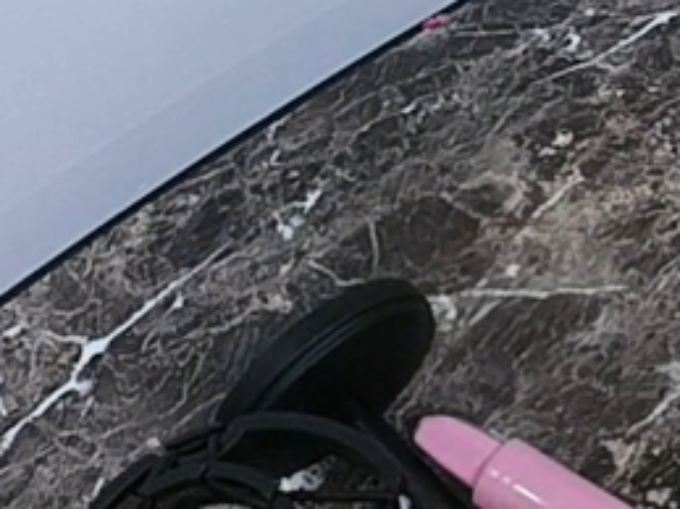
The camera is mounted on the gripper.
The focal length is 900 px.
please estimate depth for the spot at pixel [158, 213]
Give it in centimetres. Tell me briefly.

Seen from the camera, the spot at pixel [158, 213] lies at a depth of 58.6 cm.

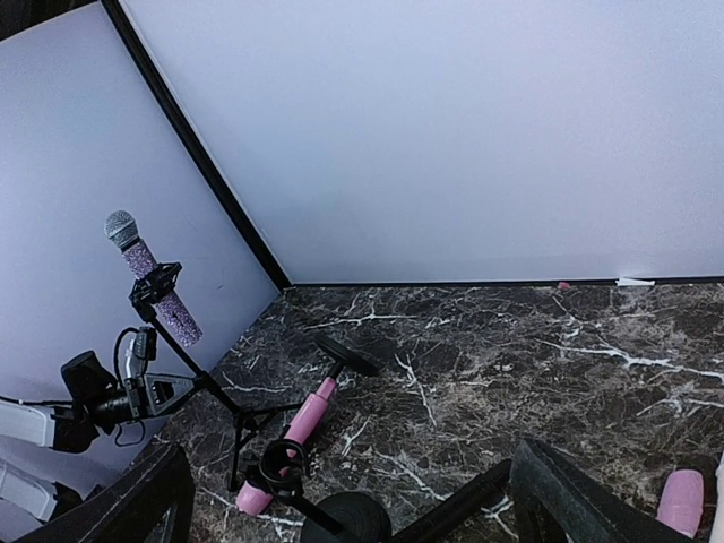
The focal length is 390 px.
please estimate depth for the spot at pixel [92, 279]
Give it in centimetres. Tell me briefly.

Seen from the camera, the spot at pixel [92, 279] lies at a depth of 70.9 cm.

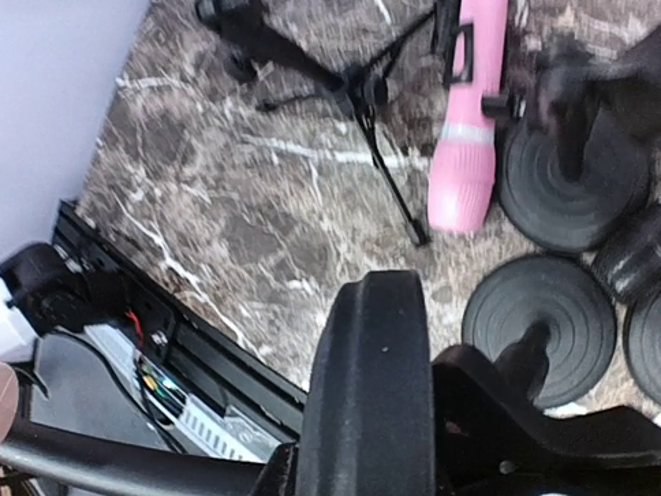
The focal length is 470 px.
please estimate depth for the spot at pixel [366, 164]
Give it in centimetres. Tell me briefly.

Seen from the camera, the spot at pixel [366, 164] lies at a depth of 36.9 cm.

